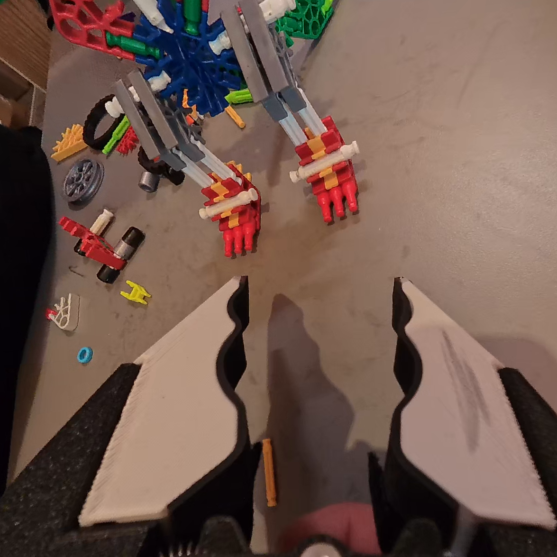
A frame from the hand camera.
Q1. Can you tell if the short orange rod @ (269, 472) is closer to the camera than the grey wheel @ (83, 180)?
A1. Yes

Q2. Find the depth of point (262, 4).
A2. 5.6 inches

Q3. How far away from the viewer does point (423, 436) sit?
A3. 2.7 inches

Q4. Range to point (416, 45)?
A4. 7.6 inches

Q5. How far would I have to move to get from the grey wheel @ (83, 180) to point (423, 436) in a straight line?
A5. 12.2 inches

